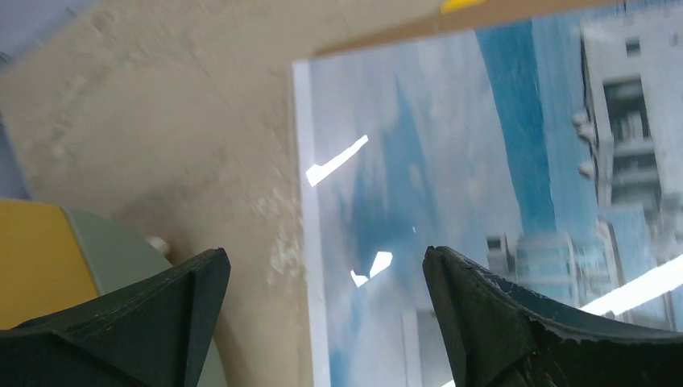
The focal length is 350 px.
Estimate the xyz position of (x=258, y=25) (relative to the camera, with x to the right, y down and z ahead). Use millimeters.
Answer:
(-83, -160, 322)

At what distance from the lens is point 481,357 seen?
0.099 m

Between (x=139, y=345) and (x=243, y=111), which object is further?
(x=243, y=111)

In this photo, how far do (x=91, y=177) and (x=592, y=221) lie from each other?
0.440 meters

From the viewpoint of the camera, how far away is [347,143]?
29.3 cm

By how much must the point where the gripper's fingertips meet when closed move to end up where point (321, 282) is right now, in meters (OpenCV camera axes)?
(-0.013, 0.045, 0.137)

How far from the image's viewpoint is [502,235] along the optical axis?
26.1 centimetres

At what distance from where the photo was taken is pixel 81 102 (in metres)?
0.351

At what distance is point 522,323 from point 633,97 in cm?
24.9

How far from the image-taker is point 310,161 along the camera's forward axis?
29.8 centimetres

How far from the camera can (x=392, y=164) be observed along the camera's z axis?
0.284 metres

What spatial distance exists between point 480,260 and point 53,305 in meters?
0.272

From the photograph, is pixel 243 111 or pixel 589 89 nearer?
pixel 589 89

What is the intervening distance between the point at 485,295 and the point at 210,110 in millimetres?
301

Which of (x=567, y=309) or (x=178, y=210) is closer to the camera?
(x=567, y=309)

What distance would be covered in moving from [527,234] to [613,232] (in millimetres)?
56

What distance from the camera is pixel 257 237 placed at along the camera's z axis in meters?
0.300

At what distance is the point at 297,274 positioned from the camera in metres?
0.290

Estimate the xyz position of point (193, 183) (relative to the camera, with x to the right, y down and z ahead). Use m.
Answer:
(-0.141, -0.012, 0.317)

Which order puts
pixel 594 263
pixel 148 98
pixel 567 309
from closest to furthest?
pixel 567 309
pixel 594 263
pixel 148 98

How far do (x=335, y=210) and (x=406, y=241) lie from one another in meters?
0.063

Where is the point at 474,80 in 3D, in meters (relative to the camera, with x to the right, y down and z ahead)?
(0.101, -0.092, 0.272)

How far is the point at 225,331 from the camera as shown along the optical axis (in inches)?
11.68

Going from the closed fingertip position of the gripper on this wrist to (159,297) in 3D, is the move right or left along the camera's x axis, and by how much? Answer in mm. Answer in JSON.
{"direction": "left", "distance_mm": 44}

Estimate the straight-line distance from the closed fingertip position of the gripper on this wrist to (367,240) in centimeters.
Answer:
13.6

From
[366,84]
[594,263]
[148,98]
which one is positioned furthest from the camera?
[148,98]

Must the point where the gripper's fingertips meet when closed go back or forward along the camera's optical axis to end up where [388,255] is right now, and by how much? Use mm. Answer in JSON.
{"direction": "forward", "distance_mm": 129}
